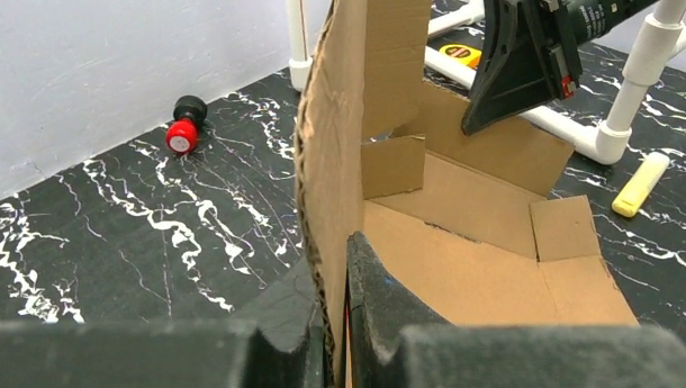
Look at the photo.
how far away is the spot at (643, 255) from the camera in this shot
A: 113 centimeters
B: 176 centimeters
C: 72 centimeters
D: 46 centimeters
D
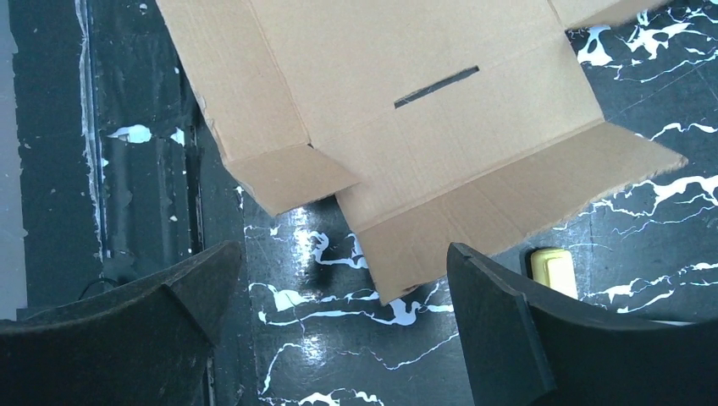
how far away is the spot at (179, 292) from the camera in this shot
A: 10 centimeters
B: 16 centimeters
A
